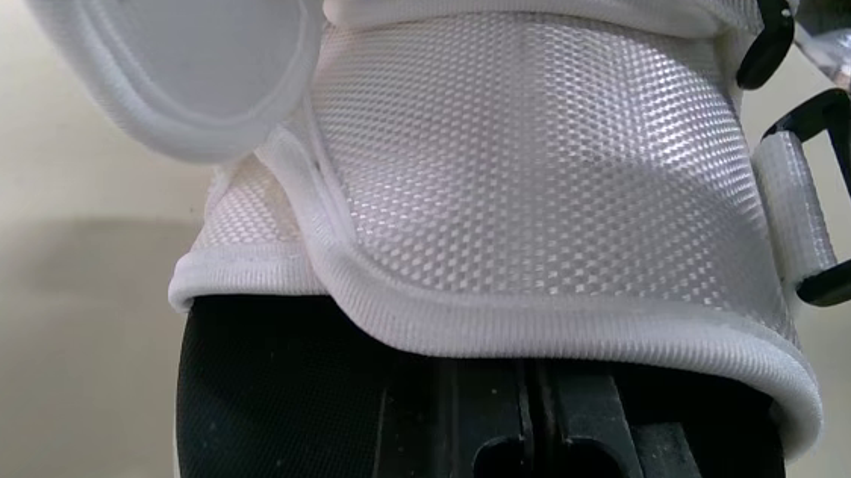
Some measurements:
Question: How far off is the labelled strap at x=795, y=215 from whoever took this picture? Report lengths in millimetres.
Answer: The camera is 87 millimetres from the labelled strap at x=795, y=215.

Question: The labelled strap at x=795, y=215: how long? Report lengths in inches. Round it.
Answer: I'd put the labelled strap at x=795, y=215 at 1 inch.

